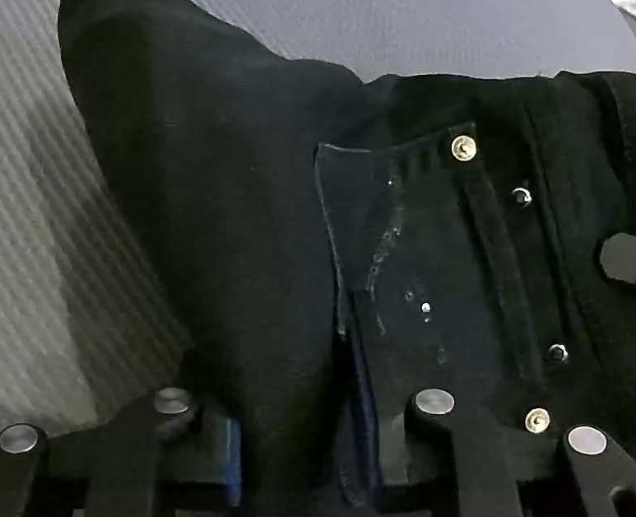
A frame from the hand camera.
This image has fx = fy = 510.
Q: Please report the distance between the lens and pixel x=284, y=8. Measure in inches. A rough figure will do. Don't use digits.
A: ten inches
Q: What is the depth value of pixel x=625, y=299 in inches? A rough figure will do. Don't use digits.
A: seven inches
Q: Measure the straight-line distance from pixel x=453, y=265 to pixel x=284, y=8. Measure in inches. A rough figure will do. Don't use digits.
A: seven inches
